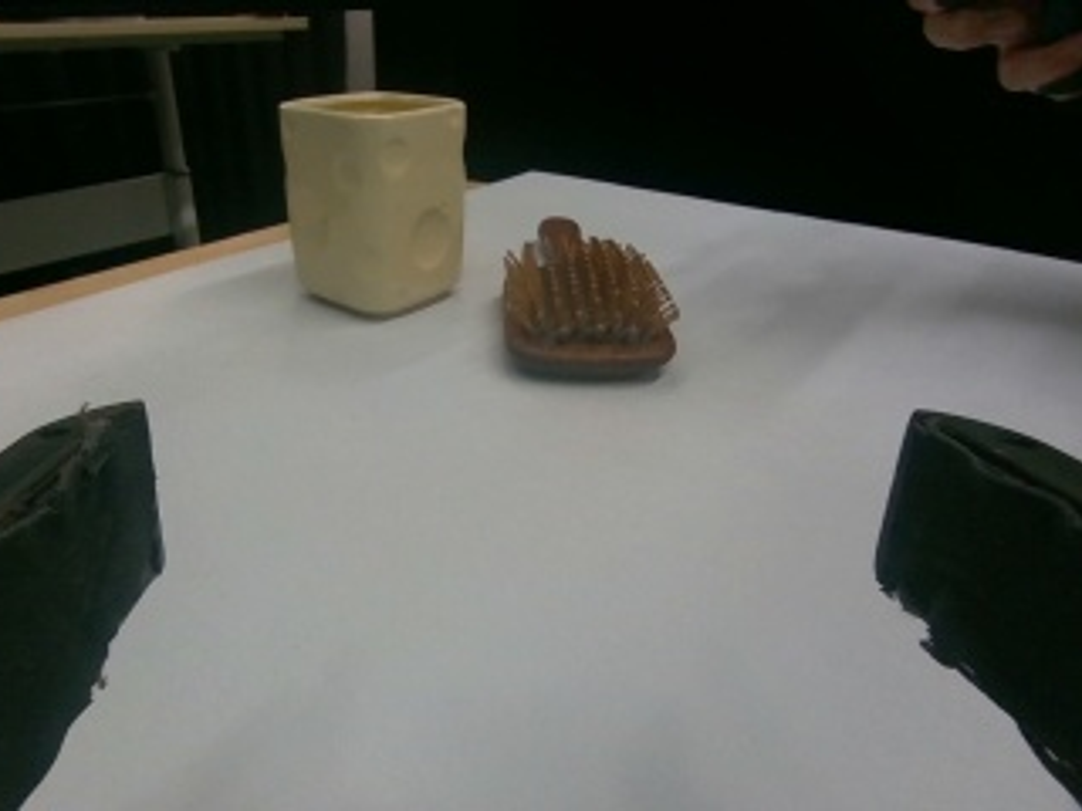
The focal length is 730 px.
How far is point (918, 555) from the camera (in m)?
0.08
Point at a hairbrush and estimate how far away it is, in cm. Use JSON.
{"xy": [590, 312], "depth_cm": 34.9}
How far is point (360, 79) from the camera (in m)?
1.47
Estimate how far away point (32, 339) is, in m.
0.39
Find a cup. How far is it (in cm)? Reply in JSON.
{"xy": [373, 143], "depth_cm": 36.3}
